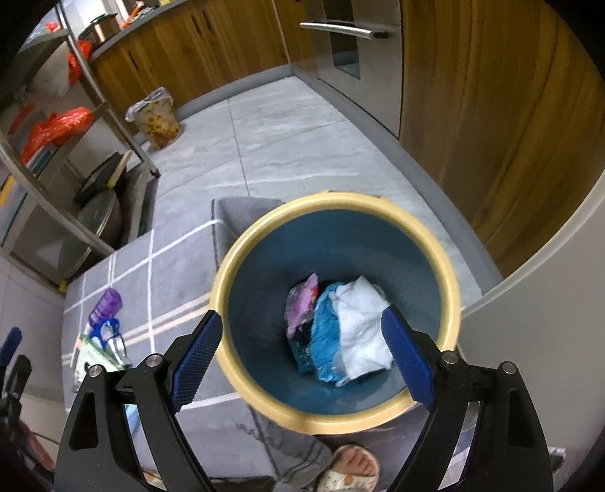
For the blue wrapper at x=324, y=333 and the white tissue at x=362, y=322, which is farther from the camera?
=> the blue wrapper
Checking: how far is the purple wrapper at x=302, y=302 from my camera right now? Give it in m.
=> 0.378 meters
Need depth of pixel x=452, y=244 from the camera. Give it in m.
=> 0.488 meters
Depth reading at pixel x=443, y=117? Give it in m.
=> 0.332 meters
